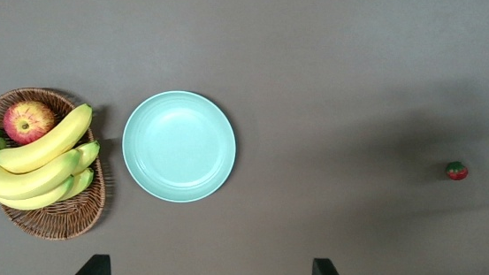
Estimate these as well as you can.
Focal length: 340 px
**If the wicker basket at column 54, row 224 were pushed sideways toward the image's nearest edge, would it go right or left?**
left

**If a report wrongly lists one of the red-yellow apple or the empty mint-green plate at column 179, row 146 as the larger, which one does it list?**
the red-yellow apple

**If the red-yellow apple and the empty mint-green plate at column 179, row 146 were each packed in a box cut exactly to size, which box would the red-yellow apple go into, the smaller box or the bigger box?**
the smaller box

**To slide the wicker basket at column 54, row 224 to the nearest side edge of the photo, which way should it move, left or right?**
left

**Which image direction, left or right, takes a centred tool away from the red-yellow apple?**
right

